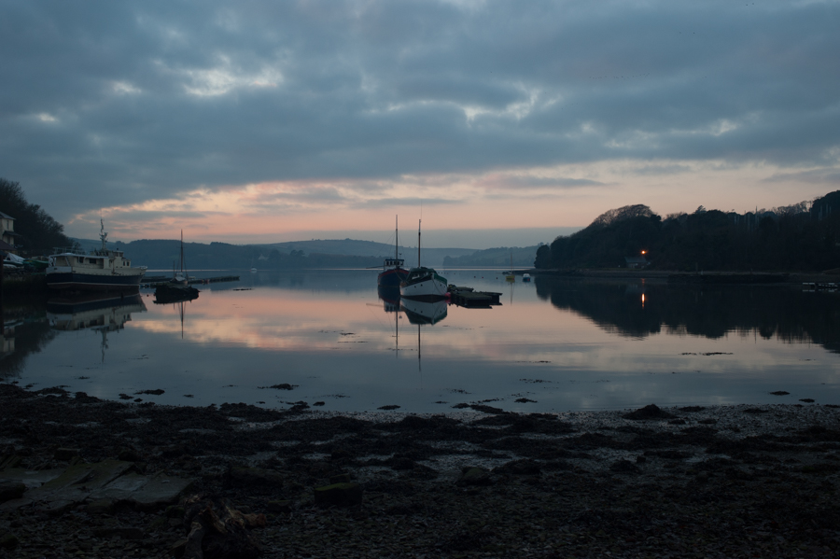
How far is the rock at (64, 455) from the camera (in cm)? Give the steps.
Edges: (53, 453), (79, 455)
True size ~ 33.3 cm
Size in pixels = sqrt((79 - 53)**2 + (455 - 453)**2) = 26 px
Focal length ~ 580 px
Depth = focal length * true size / size in pixels = 580 * 33.3 / 26 = 742.8 cm
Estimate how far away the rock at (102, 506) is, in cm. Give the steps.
Edges: (85, 507), (115, 505)
True size ~ 29.4 cm
Size in pixels = sqrt((115 - 85)**2 + (507 - 505)**2) = 30 px
Depth = focal length * true size / size in pixels = 580 * 29.4 / 30 = 568.4 cm
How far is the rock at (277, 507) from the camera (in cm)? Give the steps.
Edges: (266, 507), (291, 506)
True size ~ 25.3 cm
Size in pixels = sqrt((291 - 266)**2 + (507 - 506)**2) = 25 px
Depth = focal length * true size / size in pixels = 580 * 25.3 / 25 = 587.0 cm
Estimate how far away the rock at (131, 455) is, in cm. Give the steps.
Edges: (118, 454), (141, 458)
True size ~ 29.7 cm
Size in pixels = sqrt((141 - 118)**2 + (458 - 454)**2) = 23 px
Depth = focal length * true size / size in pixels = 580 * 29.7 / 23 = 749.0 cm
